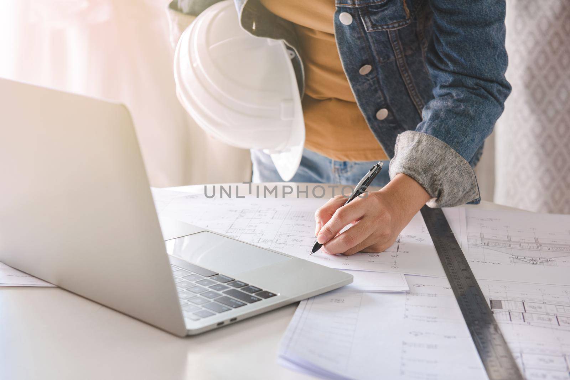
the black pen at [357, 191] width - 9 mm
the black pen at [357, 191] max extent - 141 mm
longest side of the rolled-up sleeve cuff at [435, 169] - 130 mm
